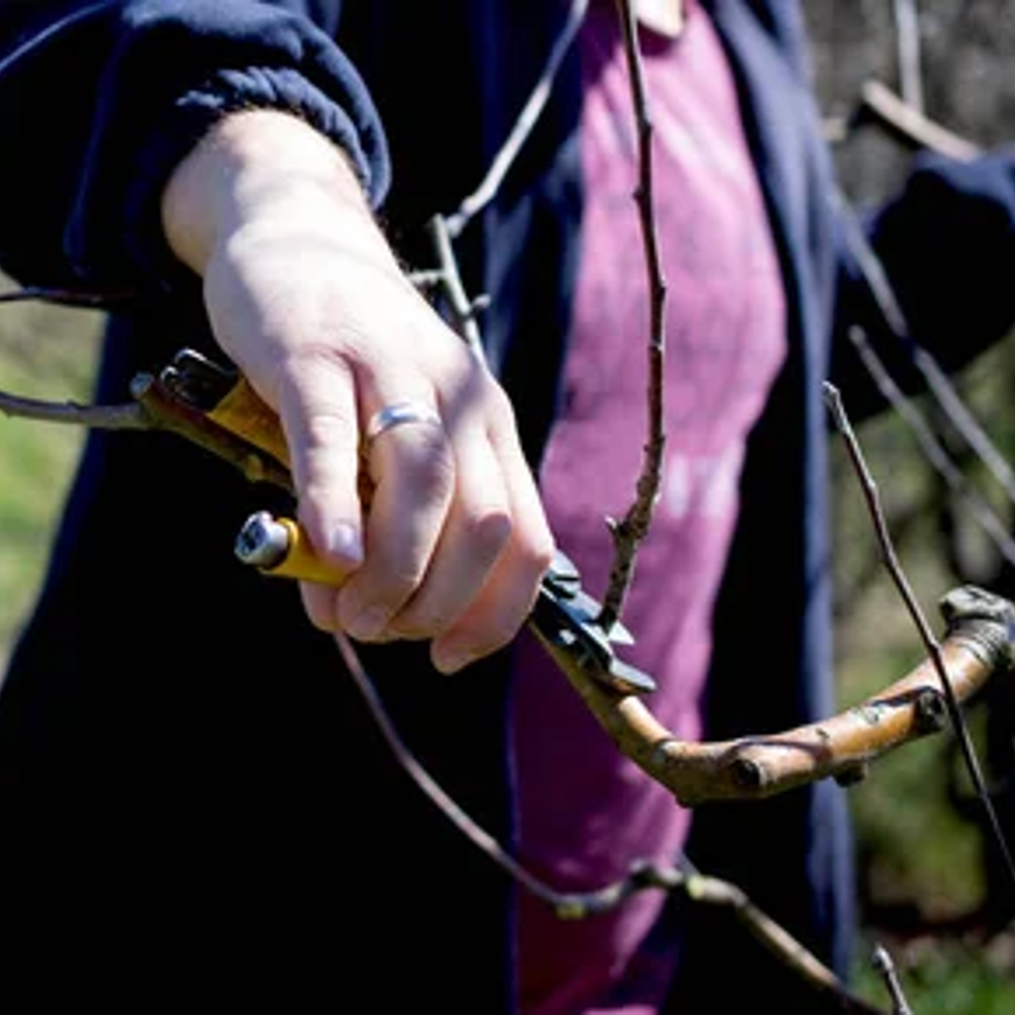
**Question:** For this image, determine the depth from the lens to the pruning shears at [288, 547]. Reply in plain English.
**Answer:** Estimated at 76.1 cm.

